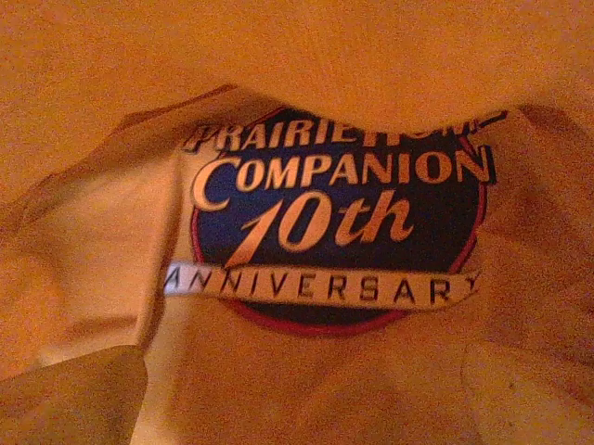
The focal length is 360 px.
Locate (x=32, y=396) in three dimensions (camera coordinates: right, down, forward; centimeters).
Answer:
(-5.3, 3.4, 7.0)

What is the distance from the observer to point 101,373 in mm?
75

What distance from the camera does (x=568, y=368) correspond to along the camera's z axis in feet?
0.24

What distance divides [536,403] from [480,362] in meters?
0.02

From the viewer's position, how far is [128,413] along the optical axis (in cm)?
8.6

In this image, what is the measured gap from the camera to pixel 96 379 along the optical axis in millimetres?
74

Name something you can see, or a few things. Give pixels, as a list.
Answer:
- printed anniversary logo [339, 232]

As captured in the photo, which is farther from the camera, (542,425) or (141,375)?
(141,375)

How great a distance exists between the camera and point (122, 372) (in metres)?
0.08

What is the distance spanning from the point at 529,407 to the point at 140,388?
88 mm

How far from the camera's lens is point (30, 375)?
74 mm

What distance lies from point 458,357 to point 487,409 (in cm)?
2.1

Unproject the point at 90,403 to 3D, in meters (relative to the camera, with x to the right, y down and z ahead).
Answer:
(-0.042, 0.036, 0.071)

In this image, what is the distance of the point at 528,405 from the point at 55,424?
8.6 cm

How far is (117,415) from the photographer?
3.19 inches

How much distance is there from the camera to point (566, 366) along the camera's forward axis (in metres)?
0.07
